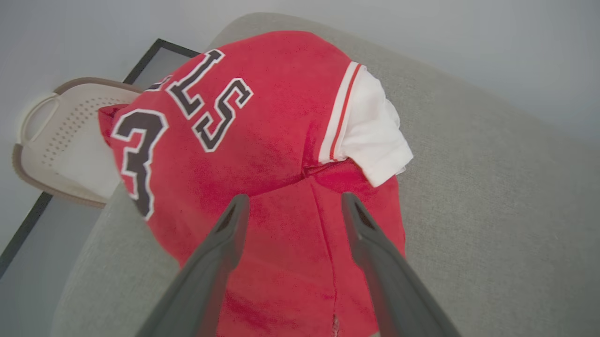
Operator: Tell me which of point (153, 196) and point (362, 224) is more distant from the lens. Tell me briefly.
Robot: It would be point (153, 196).
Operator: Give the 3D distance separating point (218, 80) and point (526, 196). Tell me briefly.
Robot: 14.7 in
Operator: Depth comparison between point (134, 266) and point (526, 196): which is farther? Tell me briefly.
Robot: Point (526, 196) is farther.
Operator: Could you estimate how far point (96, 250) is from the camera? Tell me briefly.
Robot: 8.2 in from the camera.
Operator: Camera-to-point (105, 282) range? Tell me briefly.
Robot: Around 7.8 in.
